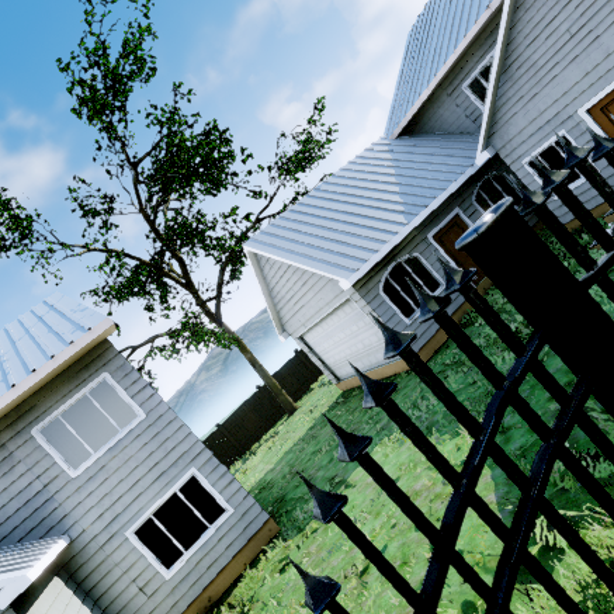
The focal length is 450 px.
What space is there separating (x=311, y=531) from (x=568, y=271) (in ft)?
28.2

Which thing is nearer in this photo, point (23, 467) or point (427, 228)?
point (23, 467)

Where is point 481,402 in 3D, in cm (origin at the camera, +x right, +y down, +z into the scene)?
(324, 184, 850)

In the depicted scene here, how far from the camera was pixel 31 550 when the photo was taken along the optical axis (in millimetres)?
7329

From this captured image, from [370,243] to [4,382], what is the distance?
10063 millimetres

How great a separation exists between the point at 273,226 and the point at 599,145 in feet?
46.4

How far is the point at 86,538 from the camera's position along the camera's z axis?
8818 millimetres

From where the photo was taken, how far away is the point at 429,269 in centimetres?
1420

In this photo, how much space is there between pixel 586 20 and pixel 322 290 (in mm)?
8631

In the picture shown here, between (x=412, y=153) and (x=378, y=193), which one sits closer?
(x=378, y=193)

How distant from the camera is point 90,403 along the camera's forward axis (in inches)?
383

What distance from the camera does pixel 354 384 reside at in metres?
17.2

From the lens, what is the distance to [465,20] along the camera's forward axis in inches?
590

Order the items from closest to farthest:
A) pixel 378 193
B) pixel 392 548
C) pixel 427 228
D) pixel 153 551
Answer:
pixel 392 548 < pixel 153 551 < pixel 427 228 < pixel 378 193

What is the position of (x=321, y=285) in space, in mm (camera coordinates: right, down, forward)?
(399, -582, 14357)

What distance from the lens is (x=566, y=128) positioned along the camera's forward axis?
11859mm

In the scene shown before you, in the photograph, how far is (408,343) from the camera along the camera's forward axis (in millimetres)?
1638

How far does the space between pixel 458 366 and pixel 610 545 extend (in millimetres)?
6728

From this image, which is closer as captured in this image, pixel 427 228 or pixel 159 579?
pixel 159 579

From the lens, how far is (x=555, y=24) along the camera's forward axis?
10827 mm

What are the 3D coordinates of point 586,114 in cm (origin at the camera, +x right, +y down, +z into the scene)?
(645, -438, 1139)

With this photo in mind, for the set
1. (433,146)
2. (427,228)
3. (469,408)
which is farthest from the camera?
(433,146)

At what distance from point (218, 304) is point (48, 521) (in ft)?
48.5
